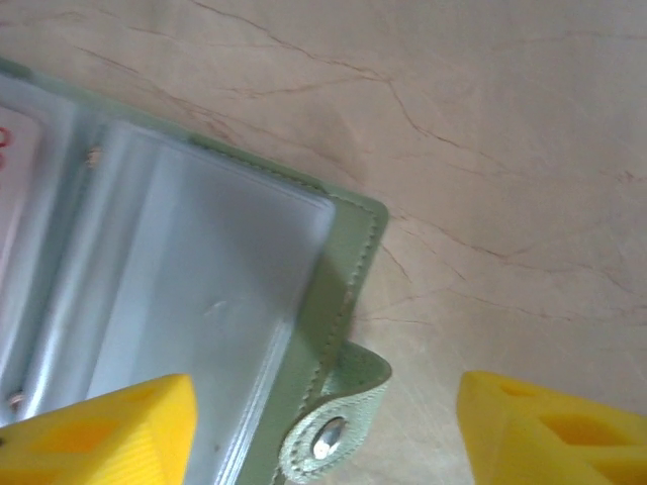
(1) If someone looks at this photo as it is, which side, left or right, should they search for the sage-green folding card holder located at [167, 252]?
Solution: left
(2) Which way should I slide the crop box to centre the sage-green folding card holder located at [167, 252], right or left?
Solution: left
